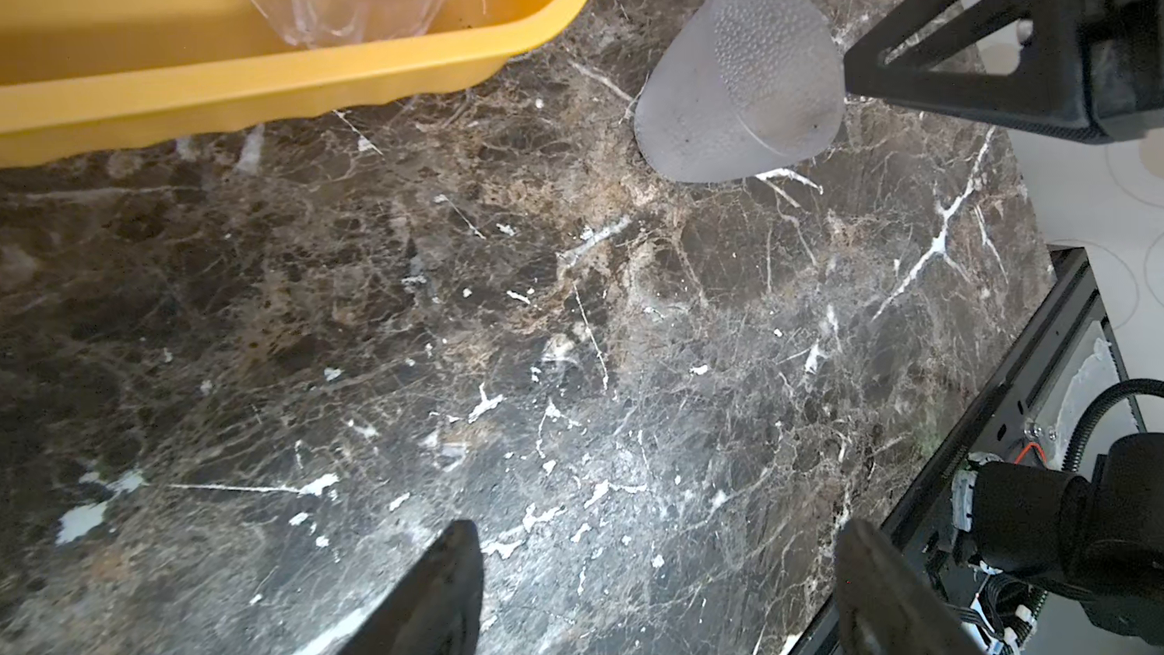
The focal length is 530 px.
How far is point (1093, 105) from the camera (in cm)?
14.2
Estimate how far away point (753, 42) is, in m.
0.205
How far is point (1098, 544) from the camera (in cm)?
26.6
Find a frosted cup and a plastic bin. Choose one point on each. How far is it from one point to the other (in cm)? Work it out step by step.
Frosted cup: at (740, 108), depth ≈ 19.4 cm
Plastic bin: at (91, 30), depth ≈ 15.9 cm
Offset across the image ≈ 20.3 cm
Depth offset = 19.4 − 15.9 = 3.5 cm
Distance = √(offset across the image² + depth offset²) = √(20.3² + 3.5²) = 20.6 cm
